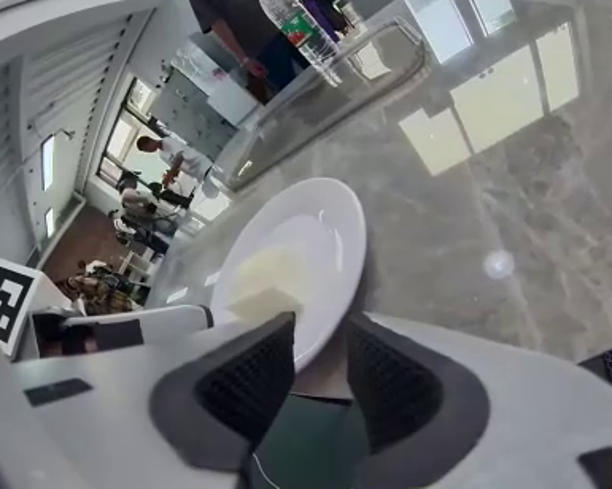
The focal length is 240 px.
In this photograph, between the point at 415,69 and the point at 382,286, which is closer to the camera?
the point at 382,286

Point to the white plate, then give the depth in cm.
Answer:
[306,227], 18.1 cm

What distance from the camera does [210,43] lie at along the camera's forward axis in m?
2.18

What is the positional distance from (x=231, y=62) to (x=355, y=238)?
10.827 feet

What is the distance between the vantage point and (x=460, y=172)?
108mm

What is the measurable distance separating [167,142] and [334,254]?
2890mm

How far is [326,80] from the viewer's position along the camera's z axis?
0.34 metres

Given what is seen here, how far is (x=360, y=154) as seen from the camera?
0.18 m

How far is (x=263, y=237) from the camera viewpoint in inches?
8.26

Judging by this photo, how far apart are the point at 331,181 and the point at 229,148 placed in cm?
57.0

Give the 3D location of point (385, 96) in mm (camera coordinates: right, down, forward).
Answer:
(76, -140, 192)

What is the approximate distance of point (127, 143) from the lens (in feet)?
11.91

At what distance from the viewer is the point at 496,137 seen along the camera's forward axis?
97mm

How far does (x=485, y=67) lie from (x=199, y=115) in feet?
11.48

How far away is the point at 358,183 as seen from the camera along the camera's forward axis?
0.16m

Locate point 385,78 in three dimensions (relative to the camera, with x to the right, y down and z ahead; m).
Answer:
(0.081, -0.167, 0.198)

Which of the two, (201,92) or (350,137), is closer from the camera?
(350,137)

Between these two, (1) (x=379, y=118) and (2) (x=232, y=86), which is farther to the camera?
(2) (x=232, y=86)
